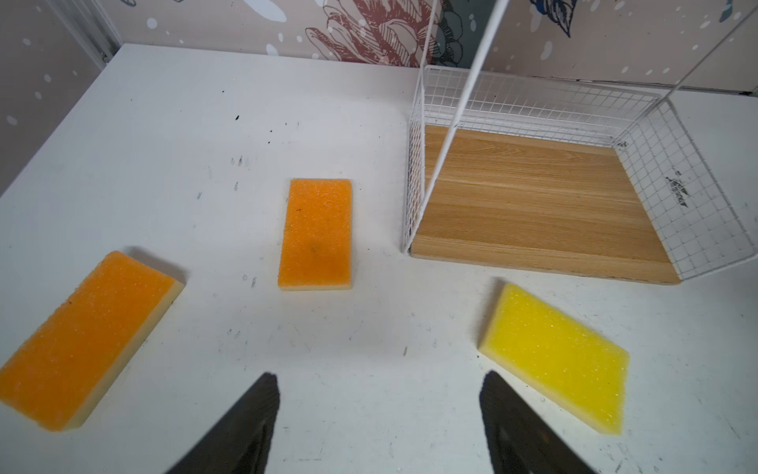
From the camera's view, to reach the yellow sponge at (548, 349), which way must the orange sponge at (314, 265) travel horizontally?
Right.
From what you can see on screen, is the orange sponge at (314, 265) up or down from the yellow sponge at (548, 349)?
Up.
